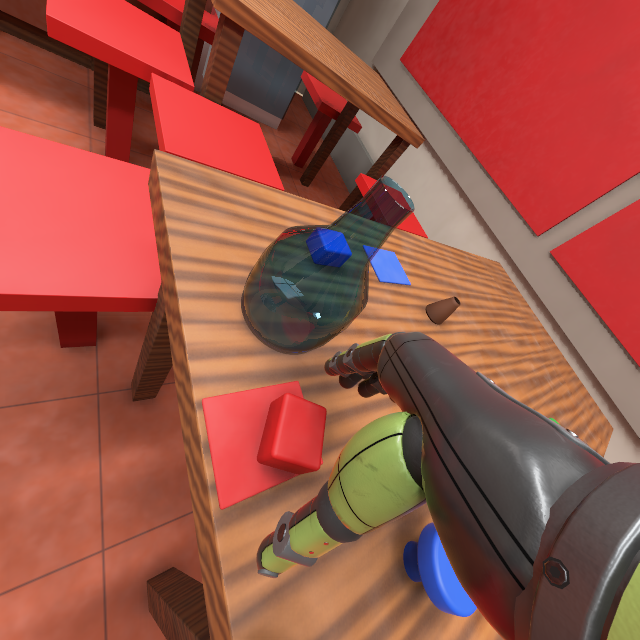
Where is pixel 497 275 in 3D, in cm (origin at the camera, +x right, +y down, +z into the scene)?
(57.9, -14.5, 91.0)

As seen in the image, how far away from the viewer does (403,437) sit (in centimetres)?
9.1

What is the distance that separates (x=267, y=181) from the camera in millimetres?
911

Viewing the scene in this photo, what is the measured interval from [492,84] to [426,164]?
0.509 metres

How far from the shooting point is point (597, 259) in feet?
4.199

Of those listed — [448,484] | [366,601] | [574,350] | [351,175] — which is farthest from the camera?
[351,175]

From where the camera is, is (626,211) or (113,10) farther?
(626,211)

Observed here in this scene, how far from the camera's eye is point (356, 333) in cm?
35.8

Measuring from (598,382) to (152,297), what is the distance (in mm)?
1853

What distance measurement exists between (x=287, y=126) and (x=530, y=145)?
1861 millimetres

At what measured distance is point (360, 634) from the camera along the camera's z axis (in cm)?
19.7

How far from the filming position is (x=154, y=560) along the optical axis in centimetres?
70.0

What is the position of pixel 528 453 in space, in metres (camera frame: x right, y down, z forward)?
(0.047, 0.030, 0.063)

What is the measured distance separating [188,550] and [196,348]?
82.1 cm

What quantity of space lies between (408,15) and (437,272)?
2.545 metres

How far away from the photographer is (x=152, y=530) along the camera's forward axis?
2.375 feet

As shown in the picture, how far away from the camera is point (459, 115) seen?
5.707ft

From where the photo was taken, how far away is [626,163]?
120.7cm

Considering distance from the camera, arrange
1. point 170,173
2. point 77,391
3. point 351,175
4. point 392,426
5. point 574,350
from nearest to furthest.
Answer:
point 392,426 < point 170,173 < point 77,391 < point 574,350 < point 351,175

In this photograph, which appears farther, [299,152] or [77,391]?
[299,152]

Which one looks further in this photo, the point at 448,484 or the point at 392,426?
the point at 392,426

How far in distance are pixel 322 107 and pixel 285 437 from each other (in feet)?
6.686

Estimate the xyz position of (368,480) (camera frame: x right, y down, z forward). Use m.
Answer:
(0.016, 0.052, 0.091)
